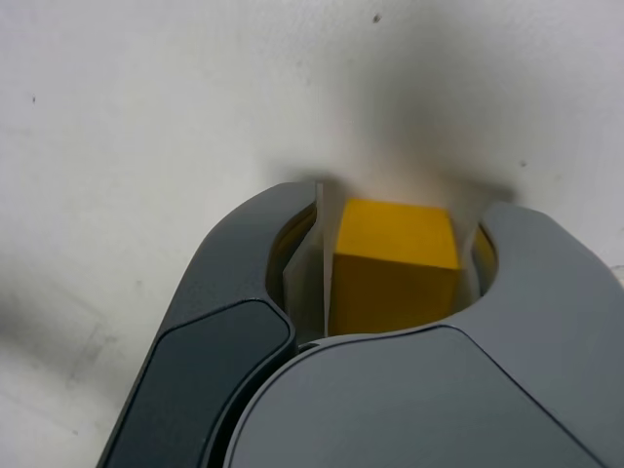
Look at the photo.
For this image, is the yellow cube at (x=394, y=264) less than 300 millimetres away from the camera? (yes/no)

yes

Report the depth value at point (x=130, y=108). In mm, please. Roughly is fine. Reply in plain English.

The range from the camera to point (x=130, y=108) is 150 millimetres.

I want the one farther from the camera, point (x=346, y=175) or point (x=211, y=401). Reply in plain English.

As for point (x=346, y=175) and point (x=211, y=401), the farther away is point (x=346, y=175).

